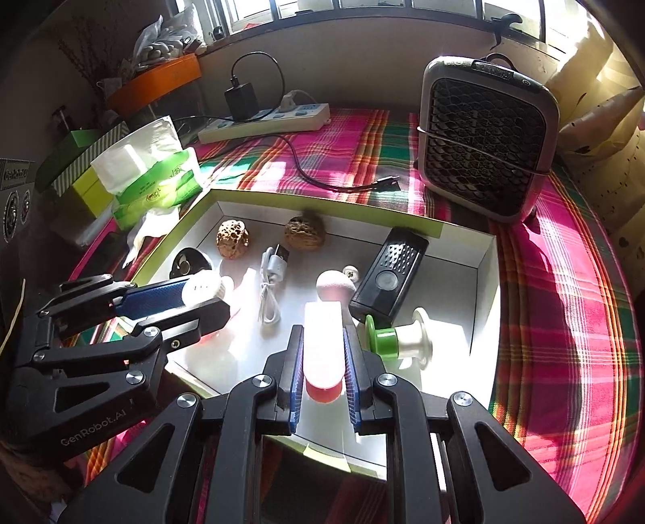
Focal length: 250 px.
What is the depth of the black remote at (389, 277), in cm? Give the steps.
Real span ≈ 2.6 cm
Opposite edges: (369, 268), (409, 287)
Apparent span = sqrt((409 - 369)^2 + (287 - 268)^2) = 44 px
Distance from the camera = focal length * real span / apparent span = 250 * 2.6 / 44 = 14.8 cm
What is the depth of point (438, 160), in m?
0.175
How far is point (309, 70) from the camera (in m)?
0.392
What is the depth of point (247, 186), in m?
0.261
